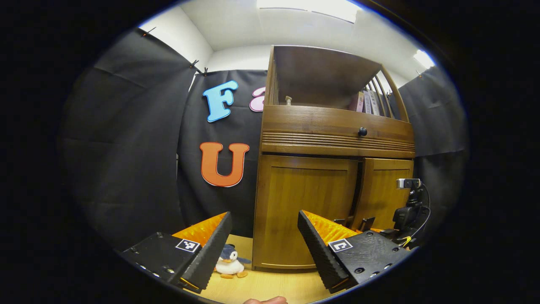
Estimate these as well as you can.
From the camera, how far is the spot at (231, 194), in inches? 27.5in.
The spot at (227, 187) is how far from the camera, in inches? 27.5in.
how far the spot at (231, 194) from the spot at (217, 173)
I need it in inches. 6.2in.
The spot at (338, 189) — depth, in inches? 11.9in.
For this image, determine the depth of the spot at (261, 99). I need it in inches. 30.2in.
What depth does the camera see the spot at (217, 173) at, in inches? 27.4in.
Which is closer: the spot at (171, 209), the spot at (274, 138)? The spot at (274, 138).
